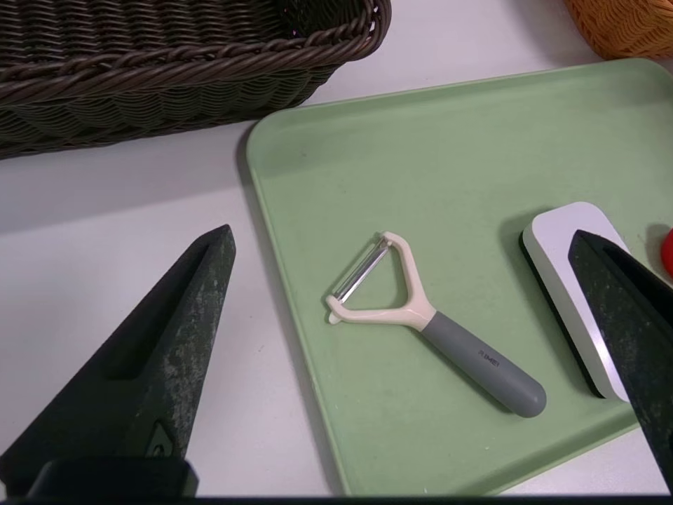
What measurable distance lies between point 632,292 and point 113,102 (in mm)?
250

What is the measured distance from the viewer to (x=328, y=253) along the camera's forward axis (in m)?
0.292

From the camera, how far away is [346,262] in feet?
0.955

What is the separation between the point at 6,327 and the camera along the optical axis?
255 mm

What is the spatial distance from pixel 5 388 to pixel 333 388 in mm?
172

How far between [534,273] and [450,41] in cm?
20.9

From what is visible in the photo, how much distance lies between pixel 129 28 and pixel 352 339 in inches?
10.21

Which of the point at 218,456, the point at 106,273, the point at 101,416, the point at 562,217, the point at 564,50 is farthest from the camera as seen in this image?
the point at 564,50

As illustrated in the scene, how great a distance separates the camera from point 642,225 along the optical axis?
13.18 inches

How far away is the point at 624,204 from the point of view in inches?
13.36

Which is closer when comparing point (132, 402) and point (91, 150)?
point (132, 402)

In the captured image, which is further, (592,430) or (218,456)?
(592,430)

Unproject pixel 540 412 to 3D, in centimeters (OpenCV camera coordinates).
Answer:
(12.0, 9.5, 25.8)

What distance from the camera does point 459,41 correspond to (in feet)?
1.239

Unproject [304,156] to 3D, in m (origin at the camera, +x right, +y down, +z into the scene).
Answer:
(-0.021, -0.066, 0.314)

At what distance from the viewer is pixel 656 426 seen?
0.083m

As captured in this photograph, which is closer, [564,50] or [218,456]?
[218,456]

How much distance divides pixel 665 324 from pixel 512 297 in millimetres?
225

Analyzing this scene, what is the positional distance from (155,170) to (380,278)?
6.32 inches

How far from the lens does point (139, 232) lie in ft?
0.929

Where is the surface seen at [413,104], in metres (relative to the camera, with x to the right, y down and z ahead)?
(0.059, -0.112, 0.342)

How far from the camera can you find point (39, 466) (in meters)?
0.063

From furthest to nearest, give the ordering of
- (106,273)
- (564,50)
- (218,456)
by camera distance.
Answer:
(564,50)
(106,273)
(218,456)
